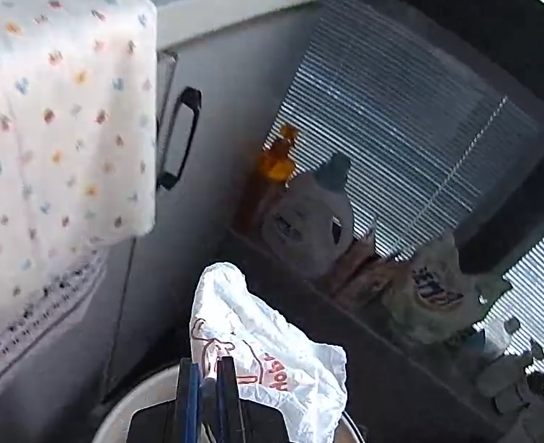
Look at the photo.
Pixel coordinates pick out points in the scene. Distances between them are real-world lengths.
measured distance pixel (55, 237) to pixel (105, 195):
4.4 cm
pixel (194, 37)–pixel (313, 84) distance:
48.9 cm
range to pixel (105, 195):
27.8 cm
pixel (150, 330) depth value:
82.2 cm
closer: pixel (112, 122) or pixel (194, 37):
pixel (112, 122)
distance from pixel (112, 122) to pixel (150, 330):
65.1 cm
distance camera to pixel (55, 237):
25.7 cm
